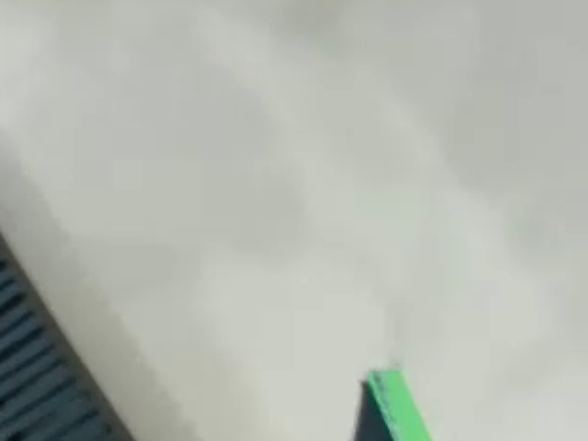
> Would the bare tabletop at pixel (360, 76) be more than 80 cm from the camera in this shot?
nope
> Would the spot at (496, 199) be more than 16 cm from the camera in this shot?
yep
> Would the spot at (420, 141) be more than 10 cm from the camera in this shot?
yep
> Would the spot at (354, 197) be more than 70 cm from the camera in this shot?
nope
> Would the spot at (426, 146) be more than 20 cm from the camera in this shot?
yep
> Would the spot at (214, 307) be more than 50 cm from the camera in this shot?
nope
